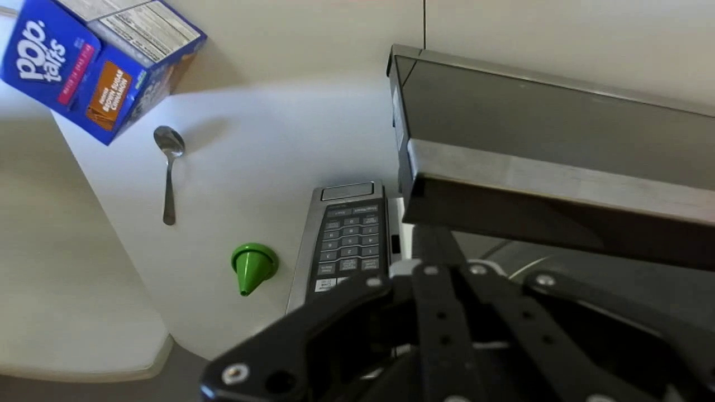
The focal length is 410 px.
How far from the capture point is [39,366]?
68.8 centimetres

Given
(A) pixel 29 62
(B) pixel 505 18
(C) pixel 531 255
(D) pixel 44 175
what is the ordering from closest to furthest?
1. (A) pixel 29 62
2. (B) pixel 505 18
3. (C) pixel 531 255
4. (D) pixel 44 175

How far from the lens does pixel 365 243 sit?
411 mm

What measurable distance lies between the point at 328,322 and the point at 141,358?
2.416 ft

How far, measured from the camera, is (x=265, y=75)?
46.9 cm

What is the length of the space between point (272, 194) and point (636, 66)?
45.8cm

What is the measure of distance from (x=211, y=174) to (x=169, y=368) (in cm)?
44.2

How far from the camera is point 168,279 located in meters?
0.655

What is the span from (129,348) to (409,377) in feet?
2.552

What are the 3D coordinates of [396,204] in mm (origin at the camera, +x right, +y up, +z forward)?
(46, 0, 511)

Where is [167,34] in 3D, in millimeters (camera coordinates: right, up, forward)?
(-180, 158, 382)

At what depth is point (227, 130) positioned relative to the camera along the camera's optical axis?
1.671 ft

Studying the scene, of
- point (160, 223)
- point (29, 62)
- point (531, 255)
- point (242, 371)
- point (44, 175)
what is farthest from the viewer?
point (44, 175)

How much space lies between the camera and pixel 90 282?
77.2 centimetres

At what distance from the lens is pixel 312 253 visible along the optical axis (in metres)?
0.417

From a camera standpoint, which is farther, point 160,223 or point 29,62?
point 160,223

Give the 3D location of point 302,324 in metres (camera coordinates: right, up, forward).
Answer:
(-0.014, -0.030, 0.101)

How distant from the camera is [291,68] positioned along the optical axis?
46.4cm

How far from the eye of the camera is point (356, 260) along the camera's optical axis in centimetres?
39.0

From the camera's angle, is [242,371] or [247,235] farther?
[247,235]

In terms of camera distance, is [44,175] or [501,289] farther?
[44,175]

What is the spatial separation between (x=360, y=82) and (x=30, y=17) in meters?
0.296

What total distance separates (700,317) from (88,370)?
93.6cm
